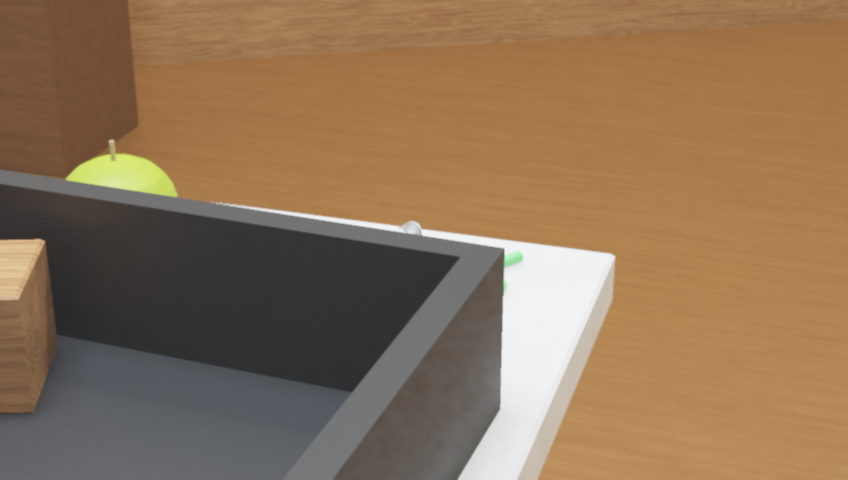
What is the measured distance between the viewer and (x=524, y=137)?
3470mm

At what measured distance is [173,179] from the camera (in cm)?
322.4

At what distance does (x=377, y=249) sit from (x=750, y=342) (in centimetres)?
206.2

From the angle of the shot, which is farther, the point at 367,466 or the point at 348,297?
the point at 348,297

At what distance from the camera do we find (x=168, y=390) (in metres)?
0.607

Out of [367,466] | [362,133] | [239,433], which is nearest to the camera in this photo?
[367,466]

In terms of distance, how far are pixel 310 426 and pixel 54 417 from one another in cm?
10.6

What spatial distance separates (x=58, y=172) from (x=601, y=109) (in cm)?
136.6

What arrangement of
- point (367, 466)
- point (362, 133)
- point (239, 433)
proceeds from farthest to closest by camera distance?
1. point (362, 133)
2. point (239, 433)
3. point (367, 466)

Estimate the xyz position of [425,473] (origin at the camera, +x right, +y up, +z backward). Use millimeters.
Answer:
(1, -84, -510)

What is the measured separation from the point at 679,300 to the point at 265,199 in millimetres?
959

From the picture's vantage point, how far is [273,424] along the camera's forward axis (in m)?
0.583

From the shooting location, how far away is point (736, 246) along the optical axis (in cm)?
290.3

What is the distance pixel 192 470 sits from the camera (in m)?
0.552

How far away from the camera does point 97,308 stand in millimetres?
637

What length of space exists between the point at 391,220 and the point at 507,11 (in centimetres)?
132.6

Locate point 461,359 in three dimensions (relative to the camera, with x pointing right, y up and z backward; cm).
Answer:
(1.4, -4.5, -53.2)

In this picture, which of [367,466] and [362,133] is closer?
[367,466]

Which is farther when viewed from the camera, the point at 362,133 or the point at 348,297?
the point at 362,133

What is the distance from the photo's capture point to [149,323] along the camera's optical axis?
0.629 meters

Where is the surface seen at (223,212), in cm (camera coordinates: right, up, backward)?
(-8.4, 1.2, -59.9)

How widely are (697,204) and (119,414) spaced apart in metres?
2.615

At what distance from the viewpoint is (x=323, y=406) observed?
595 mm
